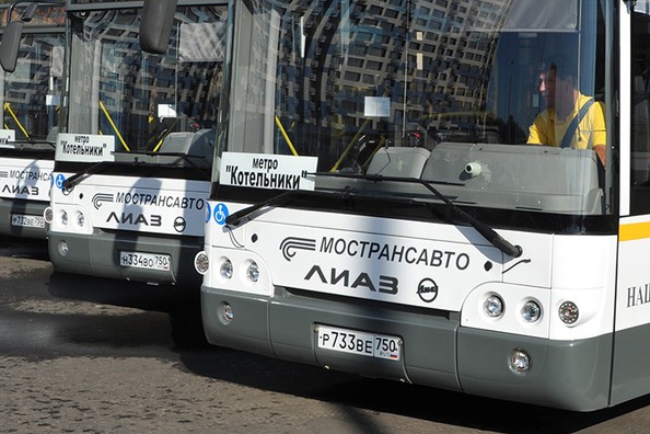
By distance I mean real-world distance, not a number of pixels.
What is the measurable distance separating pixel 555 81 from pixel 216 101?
4.74 m

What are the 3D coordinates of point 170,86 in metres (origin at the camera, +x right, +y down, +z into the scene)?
(-1.31, -1.10, 10.46)

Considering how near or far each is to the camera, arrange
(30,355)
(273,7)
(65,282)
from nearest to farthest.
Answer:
(273,7) → (30,355) → (65,282)

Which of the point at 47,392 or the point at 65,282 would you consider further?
the point at 65,282

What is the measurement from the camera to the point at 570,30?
5.81 m

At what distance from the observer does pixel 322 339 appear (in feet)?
21.5

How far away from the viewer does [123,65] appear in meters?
10.9

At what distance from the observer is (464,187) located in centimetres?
609

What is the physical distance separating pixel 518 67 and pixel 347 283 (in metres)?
1.43

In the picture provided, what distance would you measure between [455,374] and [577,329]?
2.14 feet

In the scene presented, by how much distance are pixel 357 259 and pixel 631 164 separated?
4.78ft

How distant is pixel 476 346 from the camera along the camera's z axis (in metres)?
6.02

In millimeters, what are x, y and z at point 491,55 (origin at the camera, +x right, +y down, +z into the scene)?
(818, -791, 6057)

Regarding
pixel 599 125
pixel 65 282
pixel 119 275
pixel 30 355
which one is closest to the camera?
pixel 599 125

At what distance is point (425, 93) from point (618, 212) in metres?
1.15

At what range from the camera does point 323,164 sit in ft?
21.8

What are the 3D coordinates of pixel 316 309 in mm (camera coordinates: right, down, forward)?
(-43, 486, 6561)

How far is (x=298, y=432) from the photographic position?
21.7 ft

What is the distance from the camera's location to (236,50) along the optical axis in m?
7.06

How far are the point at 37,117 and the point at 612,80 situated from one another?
878cm

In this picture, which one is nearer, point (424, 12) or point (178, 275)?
point (424, 12)

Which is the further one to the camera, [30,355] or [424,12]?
[30,355]

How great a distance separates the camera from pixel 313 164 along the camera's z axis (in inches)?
262
